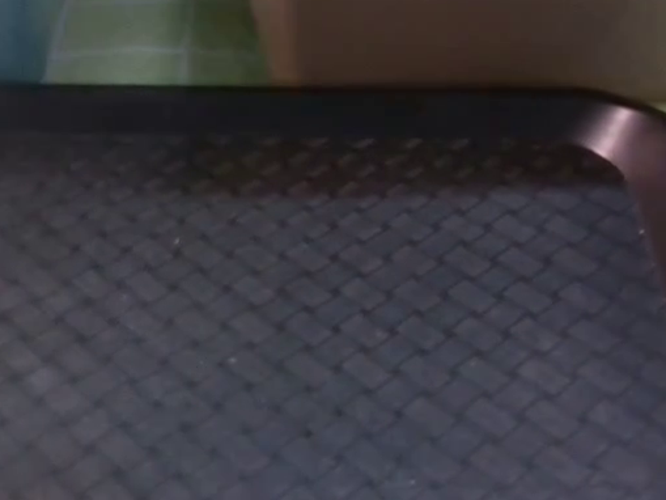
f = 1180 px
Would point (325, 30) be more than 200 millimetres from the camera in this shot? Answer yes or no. Yes.
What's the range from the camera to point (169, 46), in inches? I'd say 17 inches.
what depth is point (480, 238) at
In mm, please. It's 347 millimetres away.
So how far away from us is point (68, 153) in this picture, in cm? The depth is 38 centimetres.
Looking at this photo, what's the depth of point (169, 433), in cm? Somewhere near 29 centimetres.
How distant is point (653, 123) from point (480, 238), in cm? Around 6 centimetres, point to point.
